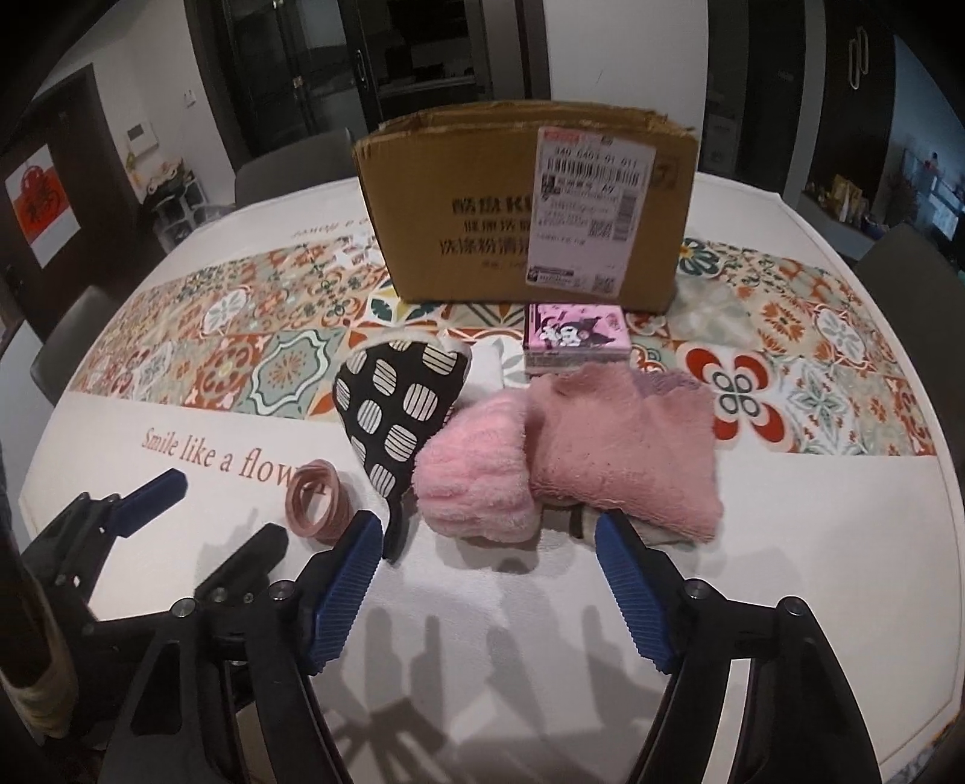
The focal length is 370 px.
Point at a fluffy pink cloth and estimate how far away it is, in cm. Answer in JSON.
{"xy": [470, 477], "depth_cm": 15.2}
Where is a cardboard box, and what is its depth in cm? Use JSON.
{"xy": [447, 178], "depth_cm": 20.7}
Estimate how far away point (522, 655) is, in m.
0.153
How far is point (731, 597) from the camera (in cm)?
15.1
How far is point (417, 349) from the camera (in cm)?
17.1
